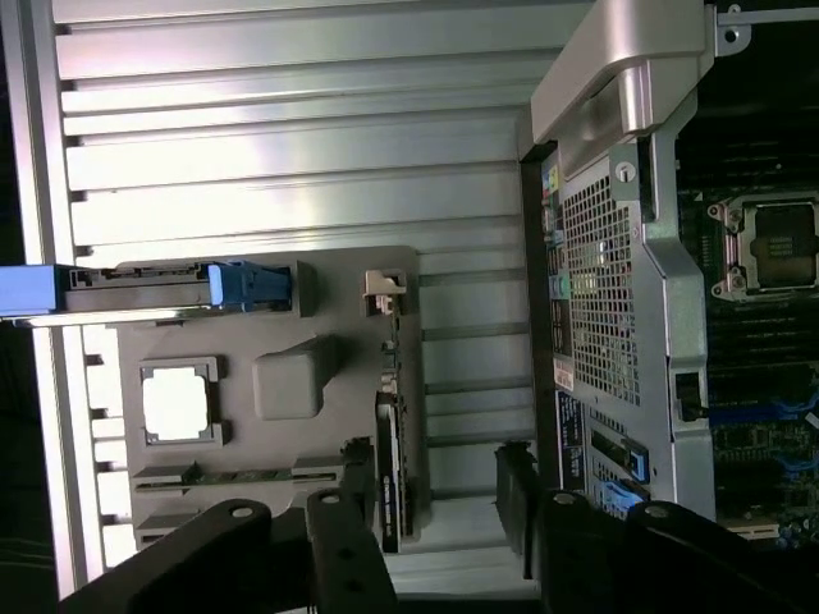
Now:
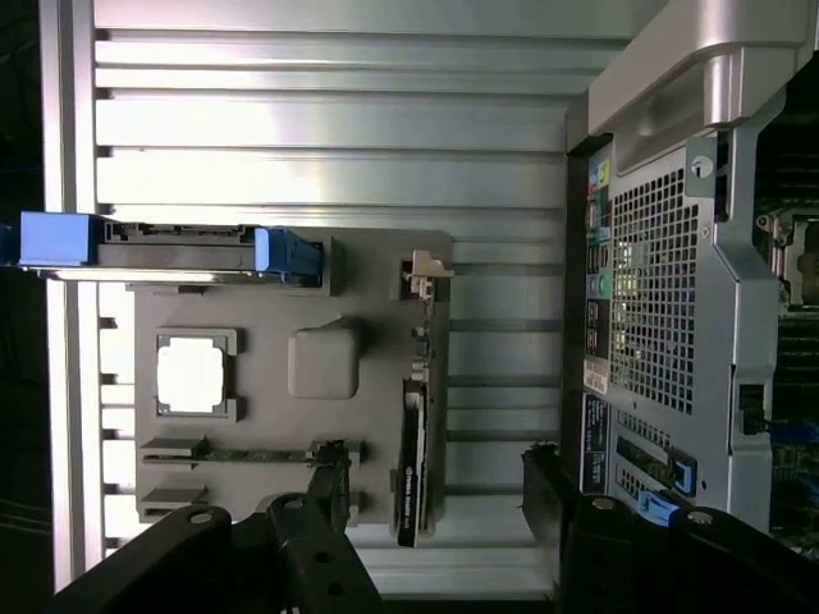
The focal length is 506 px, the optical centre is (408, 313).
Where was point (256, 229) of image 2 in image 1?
[210, 266]
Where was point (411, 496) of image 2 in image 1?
[390, 504]
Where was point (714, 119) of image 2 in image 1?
[631, 127]
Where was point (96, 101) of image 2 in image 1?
[66, 149]
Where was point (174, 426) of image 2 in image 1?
[164, 454]
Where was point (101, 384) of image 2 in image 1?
[92, 419]
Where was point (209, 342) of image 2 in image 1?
[190, 370]
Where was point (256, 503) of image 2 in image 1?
hidden
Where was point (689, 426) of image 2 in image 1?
[638, 417]
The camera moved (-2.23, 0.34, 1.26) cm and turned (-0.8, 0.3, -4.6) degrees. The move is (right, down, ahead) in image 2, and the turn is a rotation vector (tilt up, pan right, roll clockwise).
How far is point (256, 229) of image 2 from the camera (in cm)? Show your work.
In image 1: (210, 266)
Lens distortion: small
With the camera's turn undone = (210, 266) rotated by (0.8, -0.3, 4.6) degrees = (211, 243)
Parallax in x = 211 − 256 = -45 px
Pixels from centre = 211 − 408 = -197 px
Depth = (focal length × move right − pixels from centre × move ahead) ÷ parallax = (506 × (-2.23) − (-197) × 1.26) ÷ (-45) = (-1128.38 − (-248.22)) ÷ (-45) = -880.16 ÷ (-45) = 19.6 cm
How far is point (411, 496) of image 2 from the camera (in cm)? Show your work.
In image 1: (390, 504)
Lens distortion: small
With the camera's turn undone = (390, 504) rotated by (0.8, -0.3, 4.6) degrees = (373, 494)
Parallax in x = 373 − 411 = -38 px
Pixels from centre = 373 − 408 = -35 px
Depth = (focal length × move right − pixels from centre × move ahead) ÷ parallax = (506 × (-2.23) − (-35) × 1.26) ÷ (-38) = (-1128.38 − (-44.1)) ÷ (-38) = -1084.28 ÷ (-38) = 28.5 cm
